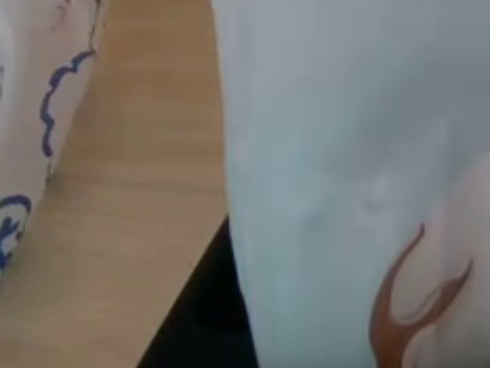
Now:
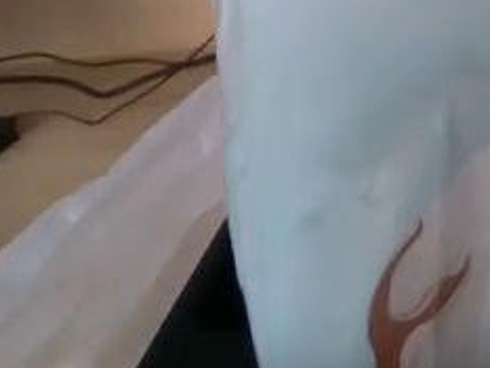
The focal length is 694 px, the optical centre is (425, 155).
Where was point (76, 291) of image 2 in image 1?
out of view
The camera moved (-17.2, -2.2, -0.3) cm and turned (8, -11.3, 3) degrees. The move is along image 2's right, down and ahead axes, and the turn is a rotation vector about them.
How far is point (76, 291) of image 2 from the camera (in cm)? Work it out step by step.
In image 1: out of view, so can't triangulate
Depth by eye ≈ 28.7 cm
